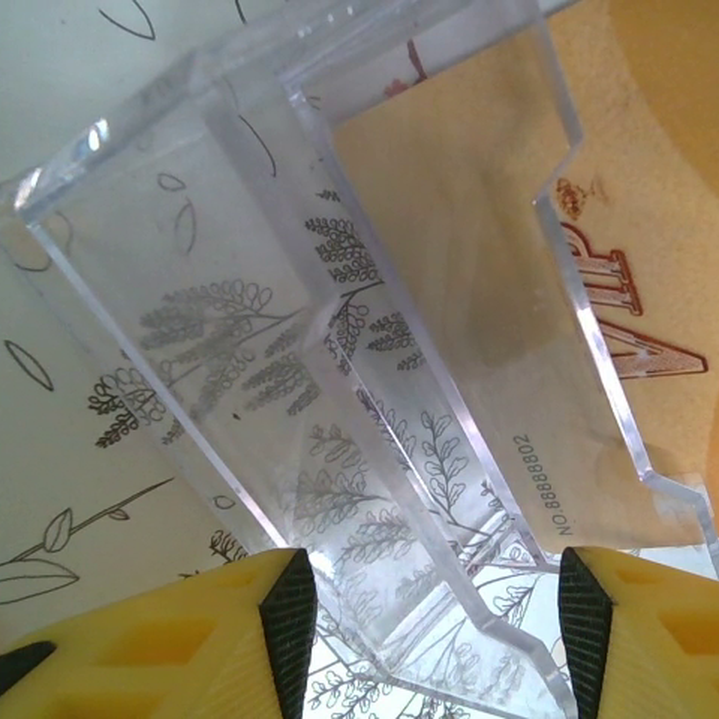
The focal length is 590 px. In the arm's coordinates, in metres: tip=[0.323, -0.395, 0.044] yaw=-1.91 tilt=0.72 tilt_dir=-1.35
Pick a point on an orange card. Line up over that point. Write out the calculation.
Orange card: at (691, 301)
Where the gripper would land: (360, 528)
Error right in the picture ≈ 0.020 m
Error up in the picture ≈ 0.043 m
Picture right, in the arm's axes = (cos(yaw), sin(yaw)) = (cos(-1.91), sin(-1.91)) = (-0.333, -0.943)
Picture up, in the arm's axes = (-sin(yaw), cos(yaw)) = (0.943, -0.333)
Move = error right × picture right + error up × picture up = 0.020 × (-0.333, -0.943) + 0.043 × (0.943, -0.333) = (0.034, -0.033) m
New position = tip + move = (0.323, -0.395) + (0.034, -0.033) = (0.357, -0.428) m
Distance to move = √(0.034² + (-0.033)²) = 0.047 m
Lined up already (within 0.02 m)? 0.047 ≥ 0.02, so no
